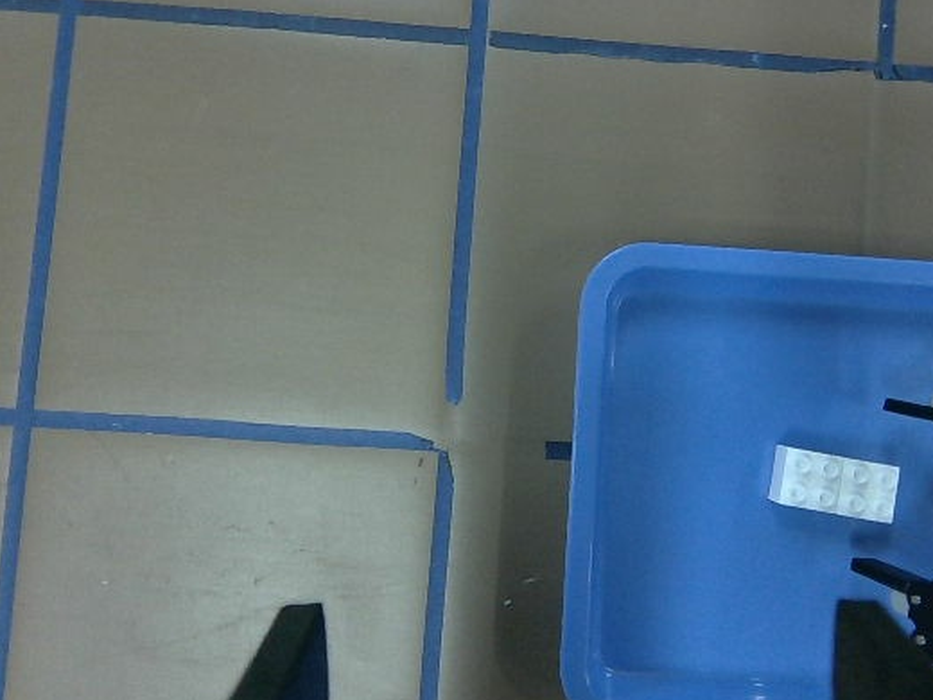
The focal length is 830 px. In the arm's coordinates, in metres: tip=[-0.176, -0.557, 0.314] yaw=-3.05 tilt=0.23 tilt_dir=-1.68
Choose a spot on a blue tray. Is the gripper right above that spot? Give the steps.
Blue tray: at (723, 354)
Where the gripper would land: (522, 472)
Error right in the picture ≈ 0.119 m
Error up in the picture ≈ 0.065 m
Picture right, in the arm's axes = (cos(yaw), sin(yaw)) = (cos(-3.05), sin(-3.05)) = (-0.996, -0.091)
Picture up, in the arm's axes = (-sin(yaw), cos(yaw)) = (0.091, -0.996)
Move = error right × picture right + error up × picture up = 0.119 × (-0.996, -0.091) + 0.065 × (0.091, -0.996) = (-0.113, -0.076) m
New position = tip + move = (-0.176, -0.557) + (-0.113, -0.076) = (-0.289, -0.633) m
Length of the move = √((-0.113)² + (-0.076)²) = 0.136 m
Lined up (within 0.02 m)? 0.136 ≥ 0.02, so no
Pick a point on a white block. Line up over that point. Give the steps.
White block: at (811, 480)
Where the gripper would land: (522, 472)
Error right in the picture ≈ 0.161 m
Error up in the picture ≈ -0.007 m
Picture right, in the arm's axes = (cos(yaw), sin(yaw)) = (cos(-3.05), sin(-3.05)) = (-0.996, -0.091)
Picture up, in the arm's axes = (-sin(yaw), cos(yaw)) = (0.091, -0.996)
Move = error right × picture right + error up × picture up = 0.161 × (-0.996, -0.091) + (-0.007) × (0.091, -0.996) = (-0.161, -0.008) m
New position = tip + move = (-0.176, -0.557) + (-0.161, -0.008) = (-0.337, -0.565) m
Length of the move = √((-0.161)² + (-0.008)²) = 0.161 m
Lined up already (within 0.02 m)? 0.161 ≥ 0.02, so no
